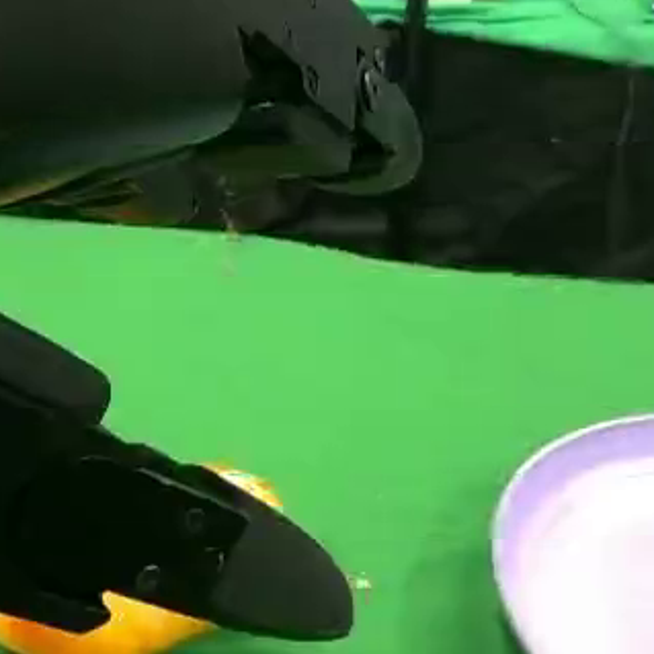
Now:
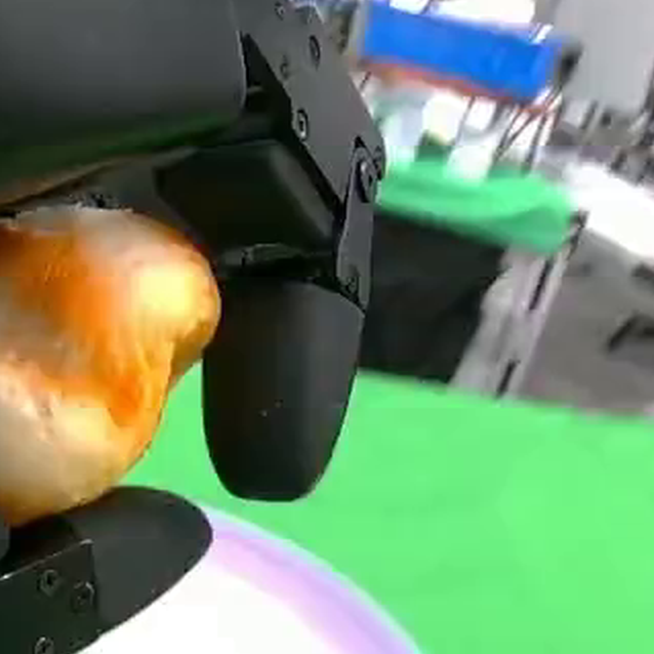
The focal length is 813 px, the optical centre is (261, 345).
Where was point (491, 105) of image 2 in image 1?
out of view
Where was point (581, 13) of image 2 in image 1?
out of view
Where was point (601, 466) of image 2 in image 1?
out of view
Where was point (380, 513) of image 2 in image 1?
out of view
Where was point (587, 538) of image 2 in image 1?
out of view
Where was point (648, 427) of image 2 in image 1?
out of view
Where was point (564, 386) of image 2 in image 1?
out of view
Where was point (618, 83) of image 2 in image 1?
out of view
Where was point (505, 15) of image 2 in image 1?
out of view
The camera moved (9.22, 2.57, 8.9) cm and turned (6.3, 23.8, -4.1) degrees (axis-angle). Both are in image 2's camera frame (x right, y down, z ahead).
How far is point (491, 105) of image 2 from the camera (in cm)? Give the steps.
Match in image 1: out of view, so can't triangulate
Depth ≈ 91.6 cm
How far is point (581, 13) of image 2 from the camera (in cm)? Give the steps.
Match in image 1: out of view, so can't triangulate
Depth ≈ 126.2 cm
